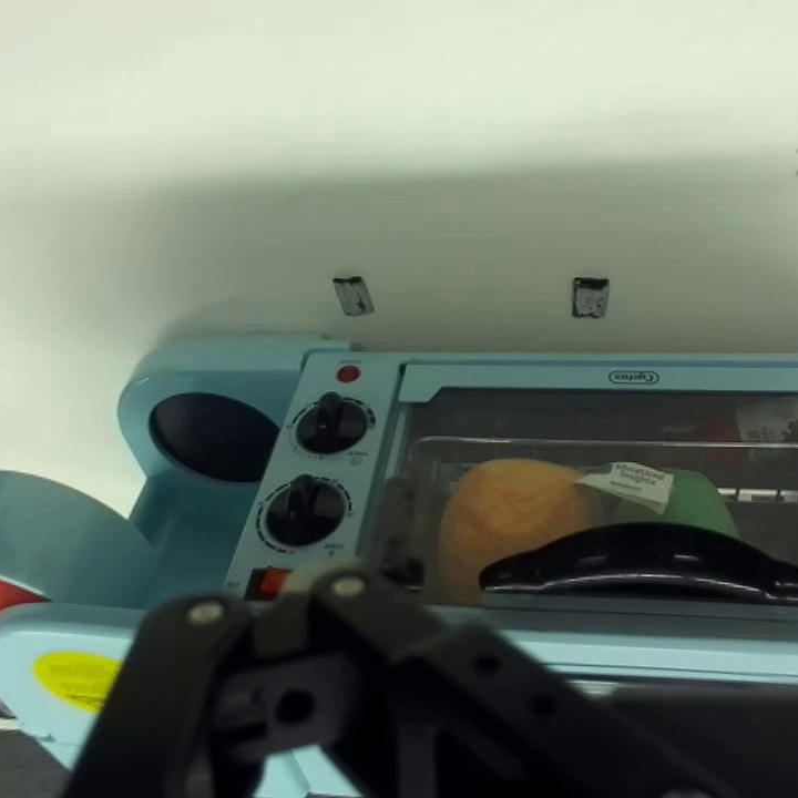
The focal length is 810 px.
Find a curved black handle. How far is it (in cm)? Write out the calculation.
Location: (622, 558)
Edges: (656, 592), (660, 524)
Size in the image = √((660 − 656)² + (592 − 524)²) = 68 px
Physical size ≈ 2.7 cm
Depth = focal length × physical size ÷ size in the image = 810 × 2.7 ÷ 68 = 32.2 cm
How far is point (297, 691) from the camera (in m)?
0.114
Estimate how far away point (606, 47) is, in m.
0.355
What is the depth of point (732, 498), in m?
0.378
